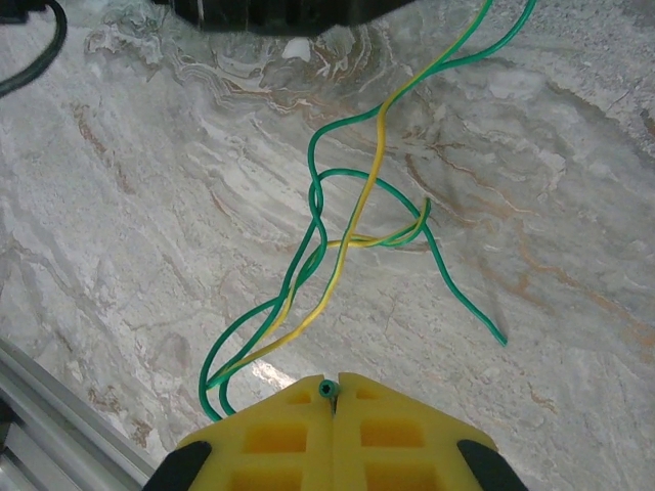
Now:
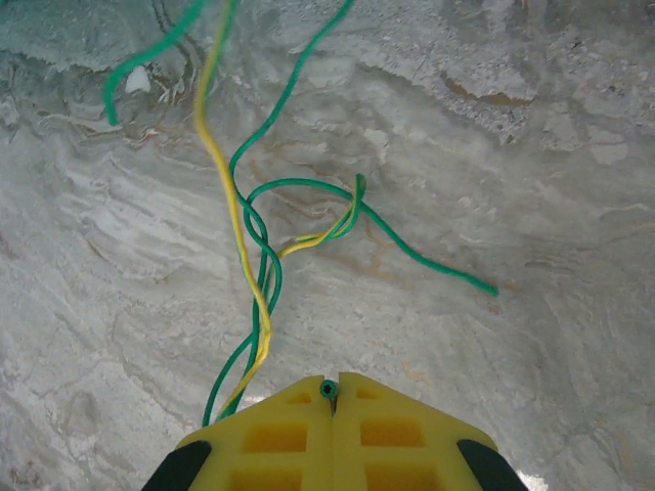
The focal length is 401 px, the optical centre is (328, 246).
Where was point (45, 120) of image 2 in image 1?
[189, 67]
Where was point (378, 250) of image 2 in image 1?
[528, 271]
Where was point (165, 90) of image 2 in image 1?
[326, 64]
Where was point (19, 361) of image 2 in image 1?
[117, 291]
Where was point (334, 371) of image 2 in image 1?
[452, 377]
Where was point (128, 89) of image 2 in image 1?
[285, 55]
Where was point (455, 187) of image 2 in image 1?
[630, 229]
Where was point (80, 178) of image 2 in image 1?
[215, 131]
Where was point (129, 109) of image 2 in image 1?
[282, 75]
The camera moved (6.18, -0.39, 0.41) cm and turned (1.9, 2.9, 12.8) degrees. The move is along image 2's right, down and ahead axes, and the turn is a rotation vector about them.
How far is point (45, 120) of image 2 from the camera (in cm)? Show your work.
In image 1: (189, 67)
Lens distortion: small
Without the rotation = (189, 67) rotated by (-1.9, -2.9, -12.8) degrees = (133, 117)
Parallax in x = 133 - 45 = 88 px
Pixels from centre = 133 - 328 = -195 px
Depth = (focal length * move right - pixels from centre * move ahead) / parallax = (401 * 6.18 - (-195) * 0.41) / 88 = (2478.18 - (-79.95)) / 88 = 2558.13 / 88 = 29.1 cm
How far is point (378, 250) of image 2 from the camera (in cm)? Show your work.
In image 1: (528, 271)
Lens distortion: small
Without the rotation = (528, 271) rotated by (-1.9, -2.9, -12.8) degrees = (506, 242)
Parallax in x = 506 - 378 = 128 px
Pixels from centre = 506 - 328 = 178 px
Depth = (focal length * move right - pixels from centre * move ahead) / parallax = (401 * 6.18 - 178 * 0.41) / 128 = (2478.18 - 72.98) / 128 = 2405.2 / 128 = 18.8 cm
